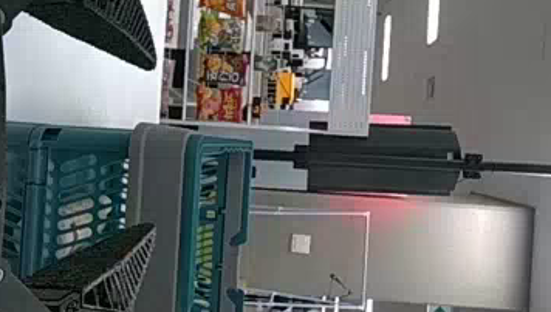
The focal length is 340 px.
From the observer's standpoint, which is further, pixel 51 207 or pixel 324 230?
pixel 324 230

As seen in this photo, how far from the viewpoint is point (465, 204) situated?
222.9 cm

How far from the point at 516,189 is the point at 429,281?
3.083 feet

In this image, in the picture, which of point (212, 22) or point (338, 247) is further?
point (338, 247)

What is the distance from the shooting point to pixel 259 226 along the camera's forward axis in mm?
2341

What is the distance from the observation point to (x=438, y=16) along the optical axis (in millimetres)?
3986

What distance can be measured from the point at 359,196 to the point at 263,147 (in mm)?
738

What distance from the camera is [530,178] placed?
2233 mm

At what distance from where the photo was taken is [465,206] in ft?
7.281

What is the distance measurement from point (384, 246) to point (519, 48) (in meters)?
1.849

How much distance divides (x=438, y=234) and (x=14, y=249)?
2382 millimetres

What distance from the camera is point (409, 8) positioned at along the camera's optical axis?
16.678ft

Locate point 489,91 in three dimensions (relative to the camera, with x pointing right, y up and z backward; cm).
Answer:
(185.0, 55.5, -279.7)

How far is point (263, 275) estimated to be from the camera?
2.342 metres

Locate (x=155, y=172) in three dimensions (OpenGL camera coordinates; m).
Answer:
(-0.100, -0.013, -0.284)

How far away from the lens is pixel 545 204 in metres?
2.081

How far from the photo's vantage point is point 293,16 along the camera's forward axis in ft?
17.176

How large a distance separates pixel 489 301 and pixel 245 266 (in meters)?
1.656

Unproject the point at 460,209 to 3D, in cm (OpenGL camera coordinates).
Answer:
(124.3, -35.9, -221.4)

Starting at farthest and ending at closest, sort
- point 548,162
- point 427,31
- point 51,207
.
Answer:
point 427,31 > point 548,162 > point 51,207

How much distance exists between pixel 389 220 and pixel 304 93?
332.6cm

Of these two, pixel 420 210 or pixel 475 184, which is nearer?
pixel 420 210

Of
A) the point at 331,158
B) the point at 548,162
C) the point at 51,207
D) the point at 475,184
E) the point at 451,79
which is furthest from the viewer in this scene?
the point at 451,79
